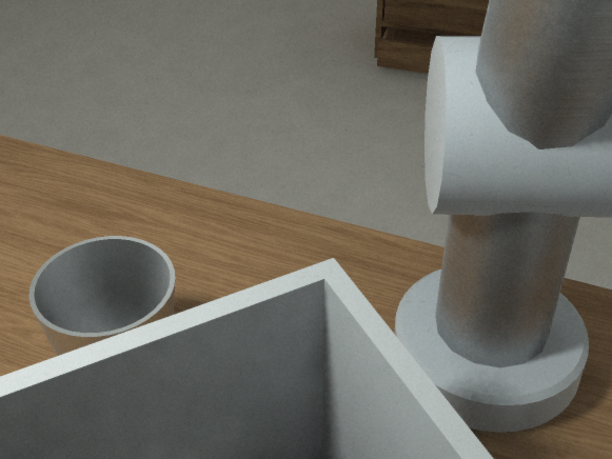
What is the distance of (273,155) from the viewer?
193.0 cm

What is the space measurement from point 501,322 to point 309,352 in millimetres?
140

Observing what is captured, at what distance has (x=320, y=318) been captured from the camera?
1.396 ft

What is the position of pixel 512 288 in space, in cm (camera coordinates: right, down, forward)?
(11.9, 3.4, 49.6)

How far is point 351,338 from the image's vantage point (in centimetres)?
40.1

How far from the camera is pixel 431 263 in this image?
66.5 cm

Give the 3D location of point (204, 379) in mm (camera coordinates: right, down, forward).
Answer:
(-48, 72, 412)

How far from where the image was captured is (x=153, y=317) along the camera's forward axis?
496 mm

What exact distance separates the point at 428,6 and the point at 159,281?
171.7 cm

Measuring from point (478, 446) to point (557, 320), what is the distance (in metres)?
0.256

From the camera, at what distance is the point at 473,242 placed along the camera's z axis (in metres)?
0.489

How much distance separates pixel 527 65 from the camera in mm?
379

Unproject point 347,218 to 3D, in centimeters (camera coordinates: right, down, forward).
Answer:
(8.4, -2.3, 176.2)

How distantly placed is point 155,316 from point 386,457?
0.164 metres

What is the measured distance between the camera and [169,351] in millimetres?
388

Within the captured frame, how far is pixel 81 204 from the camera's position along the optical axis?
0.722 m

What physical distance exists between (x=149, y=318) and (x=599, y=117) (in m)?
0.266
